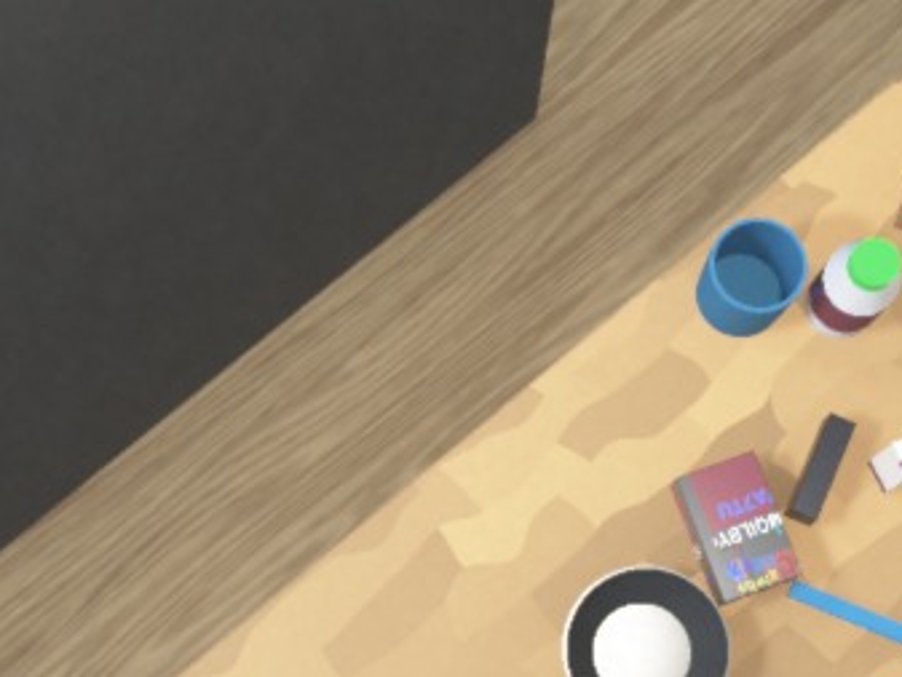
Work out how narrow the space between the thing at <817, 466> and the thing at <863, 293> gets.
0.055 m

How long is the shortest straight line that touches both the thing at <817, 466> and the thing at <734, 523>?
0.009 m

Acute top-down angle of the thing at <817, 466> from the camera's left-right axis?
66°

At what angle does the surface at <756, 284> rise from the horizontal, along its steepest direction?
0°

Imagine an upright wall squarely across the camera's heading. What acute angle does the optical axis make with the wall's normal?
75°

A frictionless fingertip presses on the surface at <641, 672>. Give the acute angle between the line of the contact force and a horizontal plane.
90°

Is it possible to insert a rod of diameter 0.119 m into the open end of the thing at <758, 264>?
nope

